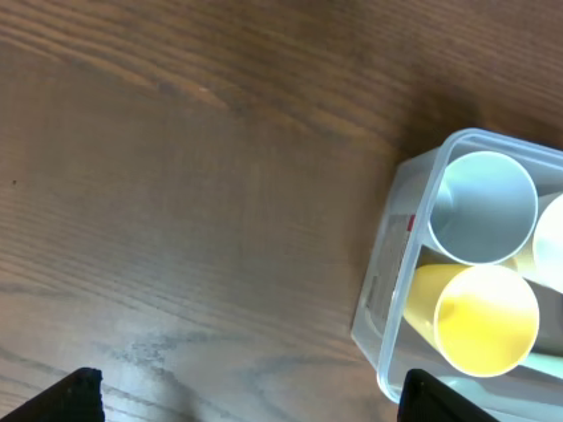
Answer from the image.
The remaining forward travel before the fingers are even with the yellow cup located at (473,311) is 19.5 cm.
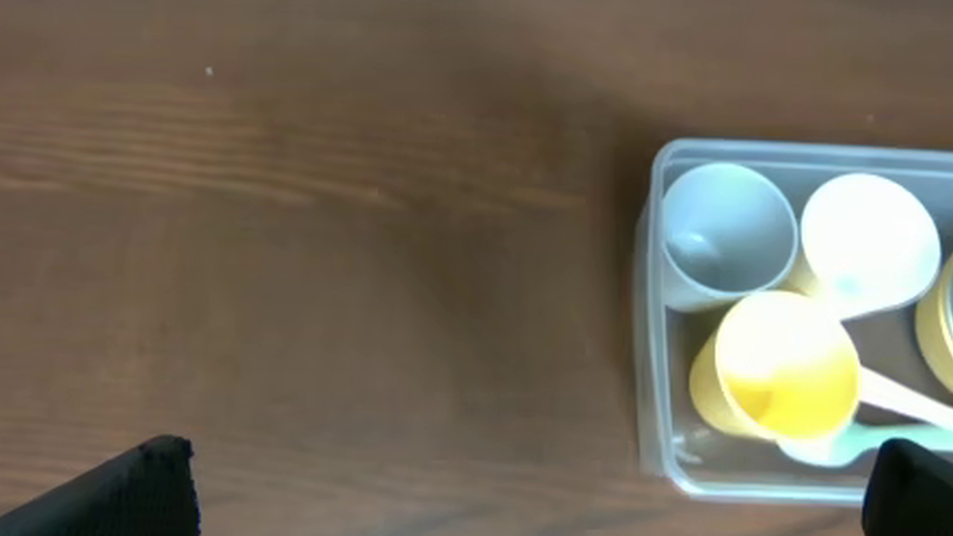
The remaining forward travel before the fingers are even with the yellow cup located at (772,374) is 24.4 cm.
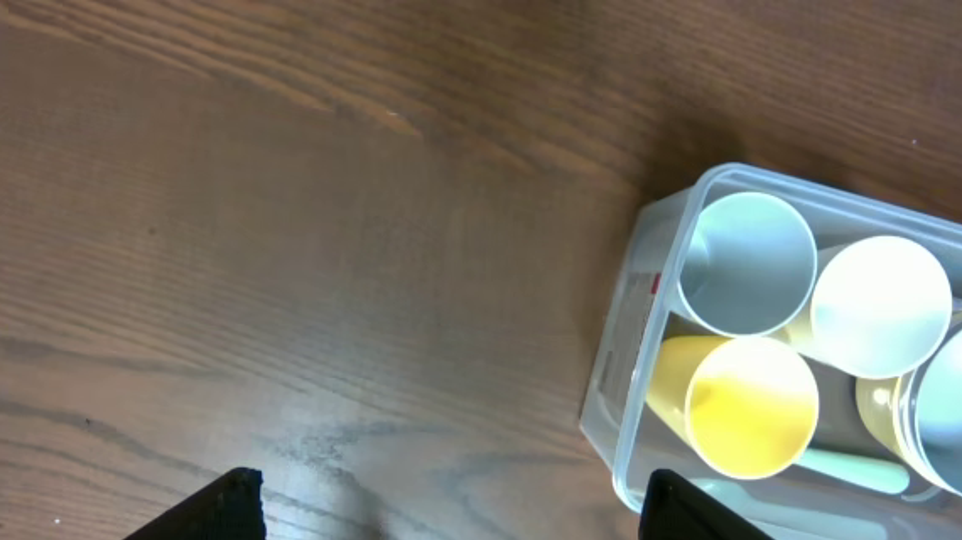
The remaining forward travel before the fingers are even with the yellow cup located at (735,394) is 19.6 cm.
